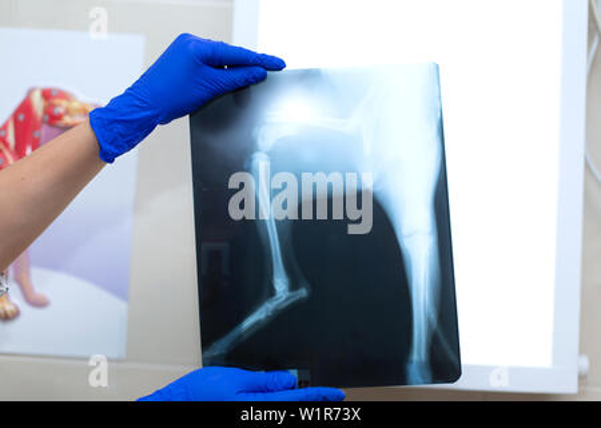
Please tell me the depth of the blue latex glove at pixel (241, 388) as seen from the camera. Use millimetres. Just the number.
523
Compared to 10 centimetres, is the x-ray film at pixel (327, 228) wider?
yes
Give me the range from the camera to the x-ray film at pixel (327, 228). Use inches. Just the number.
21.4
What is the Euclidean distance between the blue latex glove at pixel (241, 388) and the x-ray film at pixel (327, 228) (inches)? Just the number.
6.5
